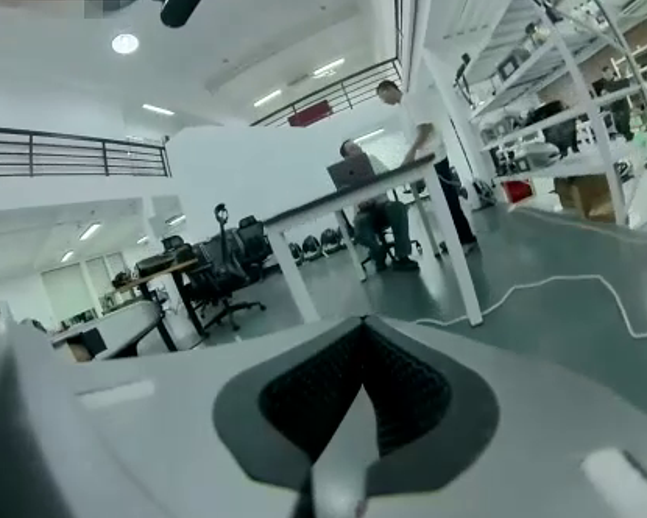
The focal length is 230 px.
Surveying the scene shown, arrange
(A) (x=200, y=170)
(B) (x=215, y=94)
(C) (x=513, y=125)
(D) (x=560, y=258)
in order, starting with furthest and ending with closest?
(B) (x=215, y=94)
(A) (x=200, y=170)
(C) (x=513, y=125)
(D) (x=560, y=258)

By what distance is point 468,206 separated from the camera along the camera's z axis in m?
2.564

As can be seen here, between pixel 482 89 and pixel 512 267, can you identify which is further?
pixel 482 89

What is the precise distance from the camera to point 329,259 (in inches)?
138.68

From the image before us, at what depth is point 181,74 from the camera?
454.6 cm

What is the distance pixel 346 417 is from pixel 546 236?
153.3 cm

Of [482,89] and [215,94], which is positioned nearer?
[482,89]

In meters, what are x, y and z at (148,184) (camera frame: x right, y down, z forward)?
(-3.487, -1.251, 4.076)

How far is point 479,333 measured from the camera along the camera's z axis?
82.8cm

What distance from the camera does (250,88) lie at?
20.134 feet

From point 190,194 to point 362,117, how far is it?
3.876 meters

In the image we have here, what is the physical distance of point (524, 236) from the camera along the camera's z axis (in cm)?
127.5

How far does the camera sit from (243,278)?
2321 mm

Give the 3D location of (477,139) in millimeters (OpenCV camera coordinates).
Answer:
(1810, -1354, 2134)

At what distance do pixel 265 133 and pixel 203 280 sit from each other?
113.52 inches

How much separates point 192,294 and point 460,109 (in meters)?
3.584

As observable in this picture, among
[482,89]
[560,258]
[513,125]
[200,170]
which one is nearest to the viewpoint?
[560,258]

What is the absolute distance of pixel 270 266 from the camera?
4309 mm

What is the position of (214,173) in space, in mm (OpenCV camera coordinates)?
(-2127, -1516, 4186)

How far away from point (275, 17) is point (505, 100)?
535.9cm

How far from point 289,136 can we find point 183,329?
10.835 feet

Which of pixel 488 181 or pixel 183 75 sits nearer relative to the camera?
pixel 488 181

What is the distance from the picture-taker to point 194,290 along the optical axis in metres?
2.259
